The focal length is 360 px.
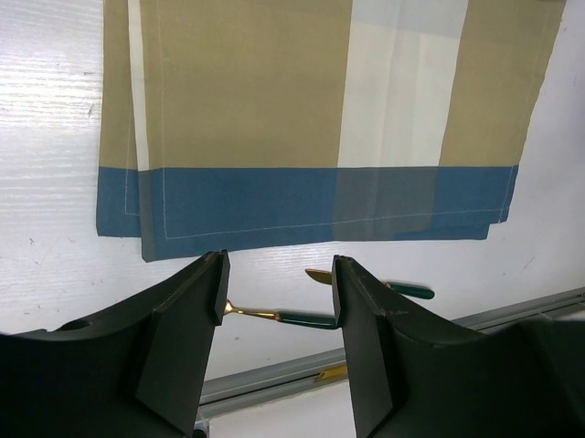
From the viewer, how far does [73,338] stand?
0.199 ft

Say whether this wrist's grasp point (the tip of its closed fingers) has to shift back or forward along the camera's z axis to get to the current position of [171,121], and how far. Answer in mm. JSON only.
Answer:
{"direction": "forward", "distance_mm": 137}

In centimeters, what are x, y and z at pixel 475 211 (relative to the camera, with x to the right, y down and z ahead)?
(23.9, -1.5, 46.5)

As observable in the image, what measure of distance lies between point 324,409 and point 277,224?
26.2cm

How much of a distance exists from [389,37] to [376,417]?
0.350 m

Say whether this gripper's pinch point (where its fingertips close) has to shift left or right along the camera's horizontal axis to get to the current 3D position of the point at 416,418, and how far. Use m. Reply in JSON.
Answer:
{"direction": "right", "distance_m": 0.028}

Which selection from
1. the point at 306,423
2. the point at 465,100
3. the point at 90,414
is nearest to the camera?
the point at 90,414

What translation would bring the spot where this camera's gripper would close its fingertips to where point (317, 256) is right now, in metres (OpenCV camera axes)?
(0.033, 0.020, 0.238)

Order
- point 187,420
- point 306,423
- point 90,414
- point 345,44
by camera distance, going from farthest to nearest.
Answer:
point 306,423 → point 345,44 → point 187,420 → point 90,414

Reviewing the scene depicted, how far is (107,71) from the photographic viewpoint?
10.23 inches

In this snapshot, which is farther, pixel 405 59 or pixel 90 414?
pixel 405 59

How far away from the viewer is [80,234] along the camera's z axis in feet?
0.937

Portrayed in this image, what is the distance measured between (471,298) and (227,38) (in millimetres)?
471

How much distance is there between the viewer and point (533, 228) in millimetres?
532

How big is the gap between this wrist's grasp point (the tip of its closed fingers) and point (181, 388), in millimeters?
64

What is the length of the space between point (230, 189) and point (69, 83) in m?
0.144

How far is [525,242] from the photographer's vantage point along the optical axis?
1.753 ft

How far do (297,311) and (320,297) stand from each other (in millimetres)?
30

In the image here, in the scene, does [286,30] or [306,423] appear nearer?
[286,30]

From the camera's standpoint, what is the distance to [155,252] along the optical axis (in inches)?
12.35

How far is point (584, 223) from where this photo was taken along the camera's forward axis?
584 mm

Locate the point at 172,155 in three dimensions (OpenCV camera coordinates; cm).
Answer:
(-9.9, -5.5, 29.5)

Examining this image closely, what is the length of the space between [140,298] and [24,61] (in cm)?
23.9

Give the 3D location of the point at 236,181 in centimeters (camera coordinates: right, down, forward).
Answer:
(-5.1, -3.7, 32.4)

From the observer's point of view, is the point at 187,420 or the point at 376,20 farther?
the point at 376,20

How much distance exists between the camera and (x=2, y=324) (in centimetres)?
28.2

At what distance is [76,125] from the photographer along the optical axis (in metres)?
0.263
